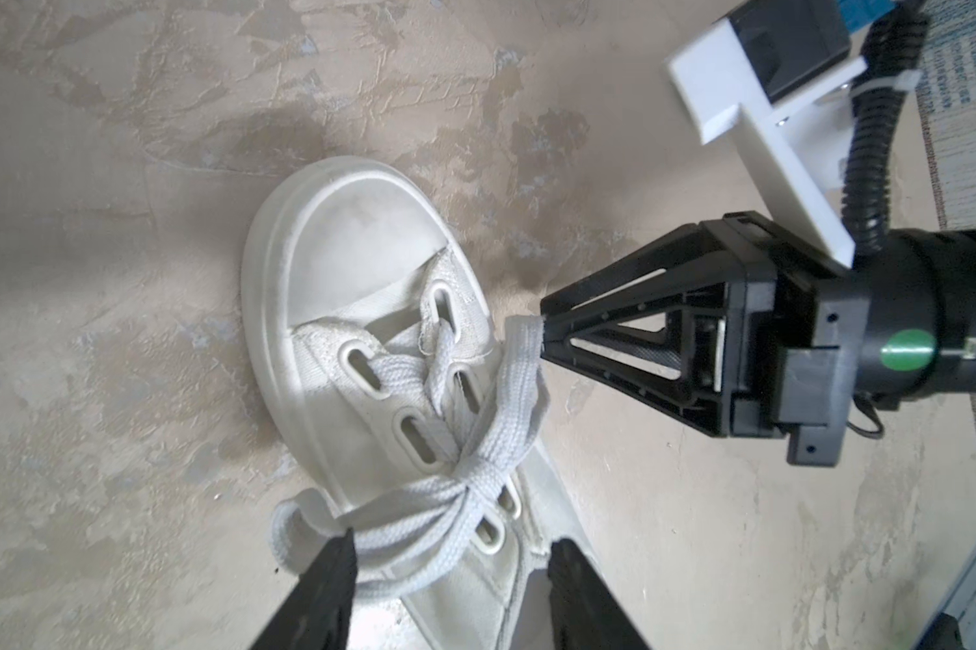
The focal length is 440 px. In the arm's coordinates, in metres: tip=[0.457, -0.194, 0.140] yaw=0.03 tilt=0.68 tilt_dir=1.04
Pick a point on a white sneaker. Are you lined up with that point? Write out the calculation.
White sneaker: at (405, 407)
Spot straight below the gripper: (385, 501)
Error right in the image ≈ 0.011 m
Error up in the image ≈ 0.026 m
Image right, in the arm's axes = (cos(yaw), sin(yaw)) = (cos(0.03), sin(0.03)) = (1.000, 0.030)
Image up, in the arm's axes = (-sin(yaw), cos(yaw)) = (-0.030, 1.000)
Move = error right · image right + error up · image up = 0.011 · (1.000, 0.030) + 0.026 · (-0.030, 1.000) = (0.010, 0.026) m
New position = tip + move = (0.457, -0.194) + (0.010, 0.026) = (0.467, -0.168) m
Length of the move = √(0.010² + 0.026²) = 0.028 m
Lined up (within 0.02 m)? 0.028 ≥ 0.02, so no
